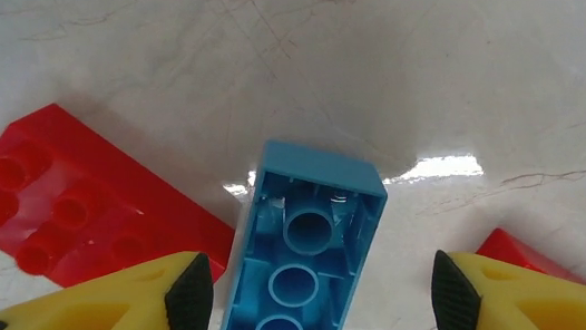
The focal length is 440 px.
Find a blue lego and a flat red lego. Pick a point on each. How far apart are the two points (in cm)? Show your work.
Blue lego: pixel (303, 264), depth ≈ 11.1 cm
Flat red lego: pixel (69, 209), depth ≈ 10.7 cm
Difference across the image ≈ 6.0 cm
Depth difference = 11.1 - 10.7 = 0.4 cm
Straight-line distance = sqrt(difference across the image^2 + depth difference^2) = sqrt(6.0^2 + 0.4^2) = 6.0 cm
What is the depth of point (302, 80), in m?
0.121
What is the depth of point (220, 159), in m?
0.126
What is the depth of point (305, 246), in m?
0.111
